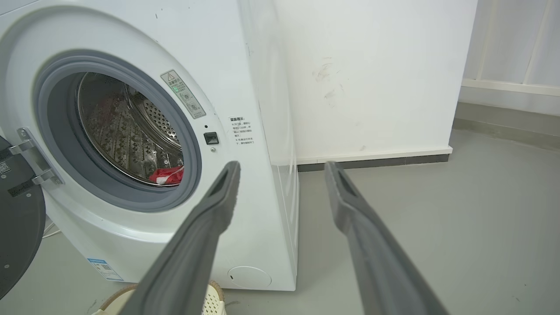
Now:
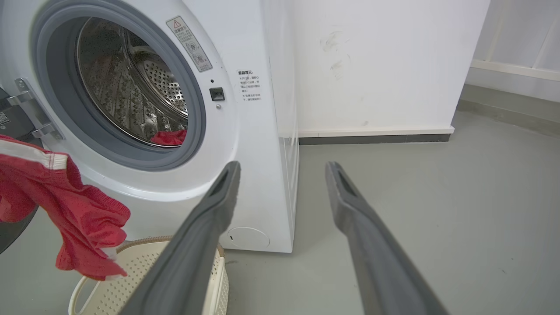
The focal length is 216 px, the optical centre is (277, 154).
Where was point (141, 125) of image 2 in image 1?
[141, 162]
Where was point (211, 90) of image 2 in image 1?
[206, 134]
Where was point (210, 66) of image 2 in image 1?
[203, 113]
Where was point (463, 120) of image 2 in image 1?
[460, 138]
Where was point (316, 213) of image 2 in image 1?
[318, 245]
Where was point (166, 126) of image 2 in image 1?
[165, 161]
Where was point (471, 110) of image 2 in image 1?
[468, 127]
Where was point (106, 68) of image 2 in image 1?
[107, 110]
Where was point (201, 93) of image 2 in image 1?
[196, 138]
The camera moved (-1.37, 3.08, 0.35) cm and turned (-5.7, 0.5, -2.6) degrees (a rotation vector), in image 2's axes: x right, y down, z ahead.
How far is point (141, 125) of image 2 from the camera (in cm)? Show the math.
Match in image 1: (141, 162)
Lens distortion: small
Without the rotation = (141, 162) rotated by (5.7, -0.5, 2.6) degrees = (138, 134)
Shift in y = 134 - 125 = 9 px, too small to triangulate
Depth by eye: about 70.7 cm
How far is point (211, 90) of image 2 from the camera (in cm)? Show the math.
Match in image 1: (206, 134)
Lens distortion: small
Without the rotation = (206, 134) rotated by (5.7, -0.5, 2.6) degrees = (204, 109)
Shift in y = 109 - 90 = 19 px
Pixels from centre = 109 - 154 = -45 px
Depth = (focal length * move down - pixels from centre * move ahead) / shift = (216 * 3.08 - (-45) * 0.35) / 19 = (665.28 - (-15.75)) / 19 = 681.03 / 19 = 35.8 cm
